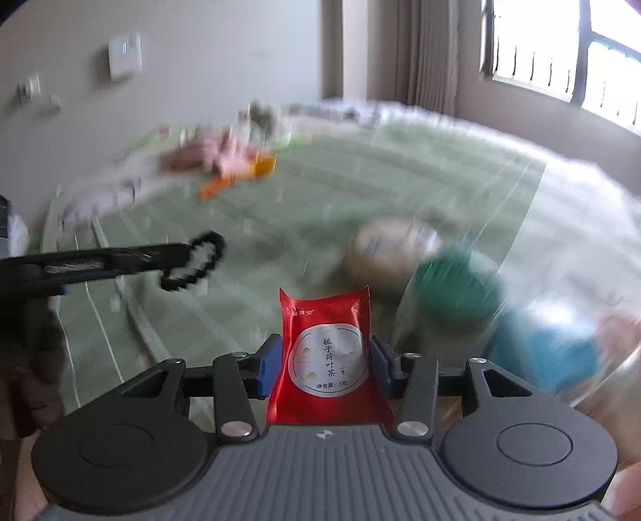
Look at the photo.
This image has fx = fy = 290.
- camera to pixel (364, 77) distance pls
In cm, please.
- 157.5 cm
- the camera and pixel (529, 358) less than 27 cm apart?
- yep
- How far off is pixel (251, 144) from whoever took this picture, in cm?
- 66.4 cm
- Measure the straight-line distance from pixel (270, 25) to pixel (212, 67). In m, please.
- 0.387 m
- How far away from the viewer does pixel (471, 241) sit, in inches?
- 14.1 in
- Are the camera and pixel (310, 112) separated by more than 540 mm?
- yep
